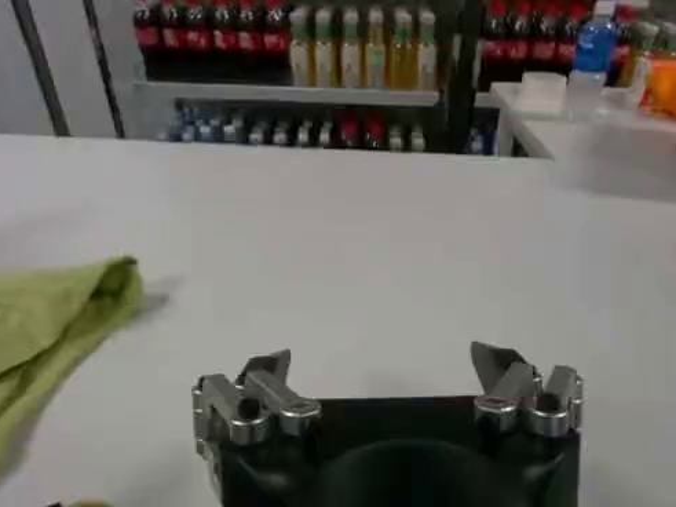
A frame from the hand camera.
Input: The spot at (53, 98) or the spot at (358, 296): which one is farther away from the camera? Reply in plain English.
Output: The spot at (53, 98) is deeper.
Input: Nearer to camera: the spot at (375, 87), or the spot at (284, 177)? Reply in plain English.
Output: The spot at (284, 177) is closest.
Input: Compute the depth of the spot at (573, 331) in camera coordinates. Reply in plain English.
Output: About 334 mm from the camera.
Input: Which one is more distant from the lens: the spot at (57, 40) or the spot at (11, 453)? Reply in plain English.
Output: The spot at (57, 40), I'd say.
